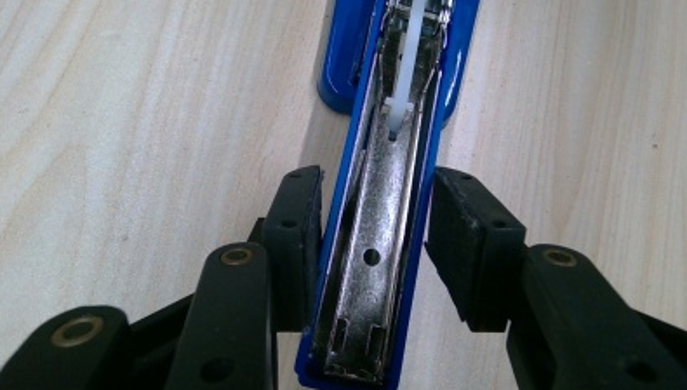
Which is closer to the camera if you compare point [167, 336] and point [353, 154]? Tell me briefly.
Should be point [167, 336].
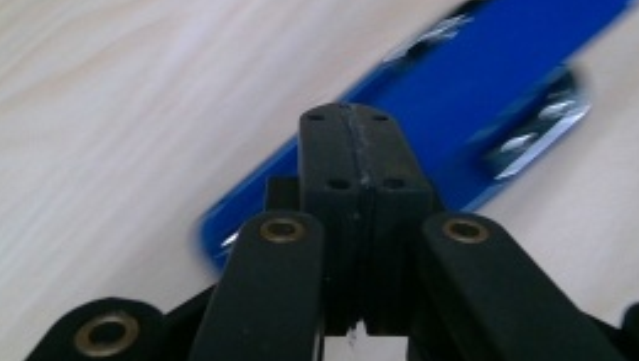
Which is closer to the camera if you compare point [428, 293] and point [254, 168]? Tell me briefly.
Should be point [428, 293].
